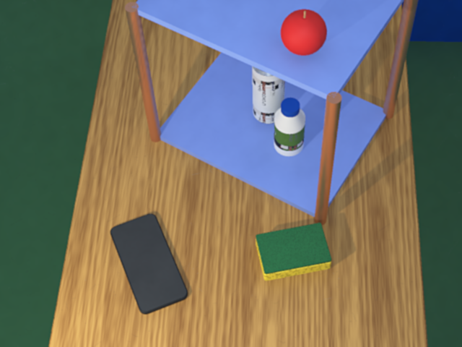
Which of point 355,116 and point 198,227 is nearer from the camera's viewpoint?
point 198,227

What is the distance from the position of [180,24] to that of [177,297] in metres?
0.405

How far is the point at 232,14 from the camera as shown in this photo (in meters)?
1.150

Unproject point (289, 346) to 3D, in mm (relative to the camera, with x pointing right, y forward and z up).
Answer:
(85, 1214, -251)

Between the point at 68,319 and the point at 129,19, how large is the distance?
0.452m

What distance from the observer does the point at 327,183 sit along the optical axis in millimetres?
1219

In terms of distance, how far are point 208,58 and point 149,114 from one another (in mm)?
217

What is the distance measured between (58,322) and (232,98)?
484 mm

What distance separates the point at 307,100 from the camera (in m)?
1.445

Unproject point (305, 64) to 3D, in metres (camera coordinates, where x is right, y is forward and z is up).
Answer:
(0.098, 1.097, 0.143)

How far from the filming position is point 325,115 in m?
1.090

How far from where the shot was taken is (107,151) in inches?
55.65

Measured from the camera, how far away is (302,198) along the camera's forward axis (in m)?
1.338

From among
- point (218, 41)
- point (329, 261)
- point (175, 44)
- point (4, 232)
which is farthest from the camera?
point (4, 232)

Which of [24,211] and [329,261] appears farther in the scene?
[24,211]

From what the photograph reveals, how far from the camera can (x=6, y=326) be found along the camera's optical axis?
2.241m

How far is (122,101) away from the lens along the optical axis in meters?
1.471

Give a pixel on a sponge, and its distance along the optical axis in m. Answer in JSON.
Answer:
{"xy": [293, 251], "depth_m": 1.265}
